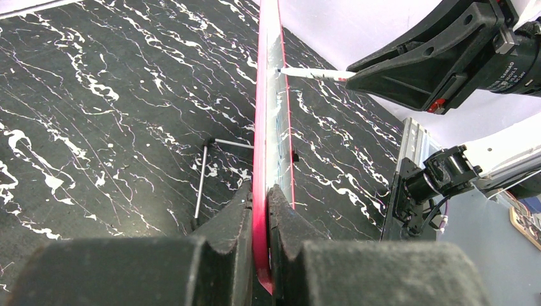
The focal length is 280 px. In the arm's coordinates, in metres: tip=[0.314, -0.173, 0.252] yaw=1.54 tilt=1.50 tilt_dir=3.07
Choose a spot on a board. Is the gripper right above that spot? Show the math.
Board: at (273, 160)
Where the gripper would land: (261, 188)
Gap right in the image ≈ -0.002 m
Gap up in the image ≈ 0.007 m
Image right, in the arm's axes = (cos(yaw), sin(yaw)) = (cos(1.54), sin(1.54)) = (0.031, 1.000)
Image up, in the arm's axes = (-sin(yaw), cos(yaw)) = (-1.000, 0.031)
Move = gap right × image right + gap up × image up = -0.002 × (0.031, 1.000) + 0.007 × (-1.000, 0.031) = (-0.007, -0.002) m
Target = tip + move = (0.314, -0.173) + (-0.007, -0.002) = (0.307, -0.175) m
Length of the move = √((-0.007)² + (-0.002)²) = 0.007 m
Lined up (within 0.02 m)? 0.007 < 0.02, so yes
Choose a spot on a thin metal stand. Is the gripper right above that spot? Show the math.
Thin metal stand: at (209, 140)
Where the gripper would land: (261, 188)
Gap right in the image ≈ 0.020 m, after correcting for the viewing angle (in raw pixels, the point is left of the landing spot)
Gap up in the image ≈ 0.208 m
Image right, in the arm's axes = (cos(yaw), sin(yaw)) = (cos(1.54), sin(1.54)) = (0.031, 1.000)
Image up, in the arm's axes = (-sin(yaw), cos(yaw)) = (-1.000, 0.031)
Move = gap right × image right + gap up × image up = 0.020 × (0.031, 1.000) + 0.208 × (-1.000, 0.031) = (-0.207, 0.026) m
Target = tip + move = (0.314, -0.173) + (-0.207, 0.026) = (0.107, -0.147) m
Length of the move = √((-0.207)² + 0.026²) = 0.209 m
Lined up (within 0.02 m)? 0.209 ≥ 0.02, so no
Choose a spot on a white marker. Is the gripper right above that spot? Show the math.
White marker: at (325, 74)
Where the gripper would land: (261, 188)
Gap right in the image ≈ 0.081 m
Gap up in the image ≈ 0.161 m
Image right, in the arm's axes = (cos(yaw), sin(yaw)) = (cos(1.54), sin(1.54)) = (0.031, 1.000)
Image up, in the arm's axes = (-sin(yaw), cos(yaw)) = (-1.000, 0.031)
Move = gap right × image right + gap up × image up = 0.081 × (0.031, 1.000) + 0.161 × (-1.000, 0.031) = (-0.158, 0.086) m
Target = tip + move = (0.314, -0.173) + (-0.158, 0.086) = (0.156, -0.087) m
Length of the move = √((-0.158)² + 0.086²) = 0.180 m
Lined up (within 0.02 m)? 0.180 ≥ 0.02, so no
